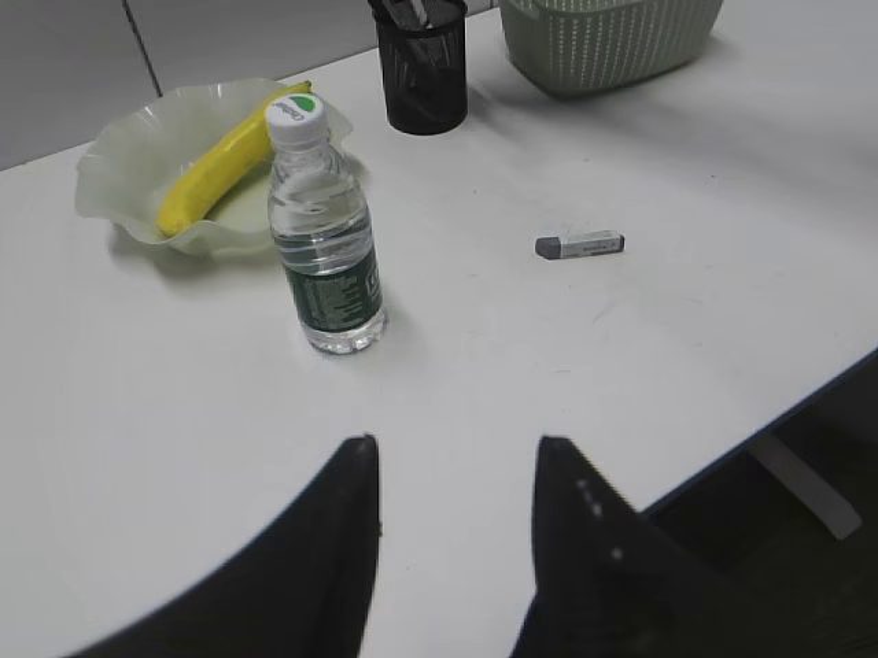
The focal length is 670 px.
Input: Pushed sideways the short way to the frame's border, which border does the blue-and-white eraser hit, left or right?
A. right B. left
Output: A
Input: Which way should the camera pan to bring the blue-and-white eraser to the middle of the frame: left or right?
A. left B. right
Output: B
